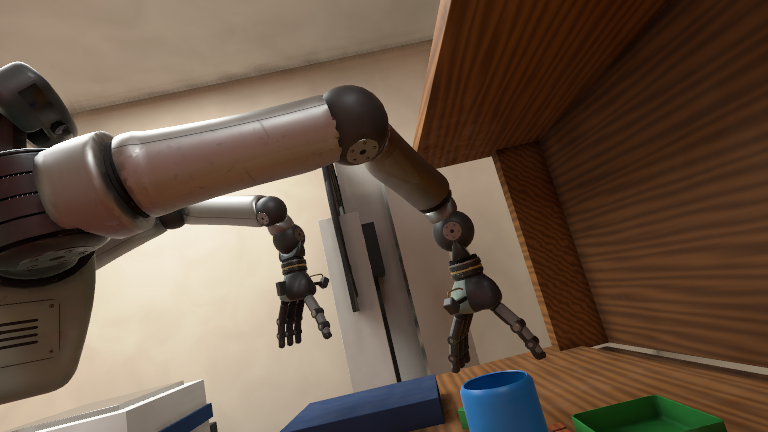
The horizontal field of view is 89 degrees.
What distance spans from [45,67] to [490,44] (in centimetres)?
299.4

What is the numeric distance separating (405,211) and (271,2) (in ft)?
5.26

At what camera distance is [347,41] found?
2.91 metres

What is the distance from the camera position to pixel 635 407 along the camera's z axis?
0.57 metres

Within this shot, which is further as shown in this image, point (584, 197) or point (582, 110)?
point (584, 197)

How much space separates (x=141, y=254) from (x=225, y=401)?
1159 mm

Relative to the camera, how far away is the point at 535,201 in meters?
1.25

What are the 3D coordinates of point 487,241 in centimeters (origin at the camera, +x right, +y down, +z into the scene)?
(72.8, 17.9, 275.2)

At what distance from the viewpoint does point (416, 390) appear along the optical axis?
88.2cm

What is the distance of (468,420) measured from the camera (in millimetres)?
488

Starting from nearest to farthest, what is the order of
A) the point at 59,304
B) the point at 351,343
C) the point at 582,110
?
1. the point at 59,304
2. the point at 582,110
3. the point at 351,343

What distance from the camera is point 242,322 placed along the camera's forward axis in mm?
2622

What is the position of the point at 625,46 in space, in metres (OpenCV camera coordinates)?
(0.511, -0.358, 0.828)

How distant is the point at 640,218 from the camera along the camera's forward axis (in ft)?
2.98

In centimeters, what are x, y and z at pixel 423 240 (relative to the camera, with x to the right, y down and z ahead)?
(18.5, 11.5, 183.1)

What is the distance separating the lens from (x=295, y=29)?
266.5 cm

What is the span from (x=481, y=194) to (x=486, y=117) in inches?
73.54

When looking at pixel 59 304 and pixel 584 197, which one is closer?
pixel 59 304

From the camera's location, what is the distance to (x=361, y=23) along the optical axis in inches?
108.61

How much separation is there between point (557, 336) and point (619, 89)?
0.70m

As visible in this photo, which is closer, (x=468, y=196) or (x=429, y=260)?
(x=429, y=260)

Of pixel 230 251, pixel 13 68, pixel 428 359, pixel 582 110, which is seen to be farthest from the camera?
pixel 230 251

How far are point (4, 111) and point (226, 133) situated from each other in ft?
1.30
